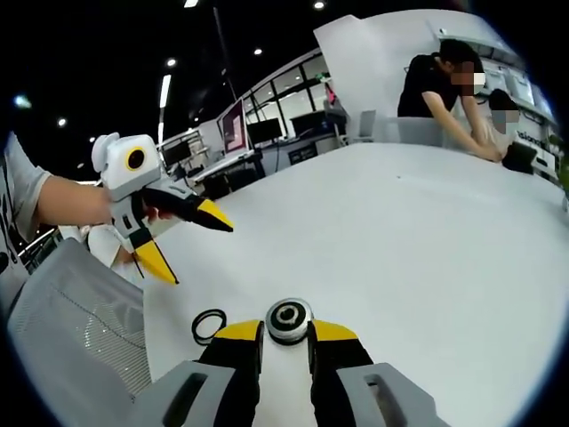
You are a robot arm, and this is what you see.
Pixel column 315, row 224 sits 11.4 inches from the camera.
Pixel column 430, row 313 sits 4.5 inches from the camera.
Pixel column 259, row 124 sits 89.5 inches from the camera.
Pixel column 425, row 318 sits 4.4 inches from the camera.
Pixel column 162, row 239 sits 17.8 inches from the camera.
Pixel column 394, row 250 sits 7.6 inches from the camera.
